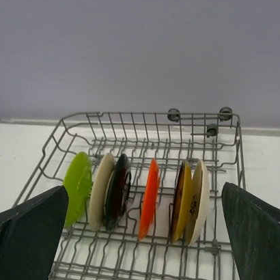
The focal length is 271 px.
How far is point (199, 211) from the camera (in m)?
0.394
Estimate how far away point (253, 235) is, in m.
0.104
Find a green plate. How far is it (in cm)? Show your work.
Pixel: (77, 186)
Opposite edges: (77, 154), (77, 220)
Size in pixels = 220 - 154 = 66 px
Actual size ≈ 12.5 cm
Distance = focal length × actual size / size in pixels = 271 × 12.5 / 66 = 51.3 cm
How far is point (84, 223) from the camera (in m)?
0.550
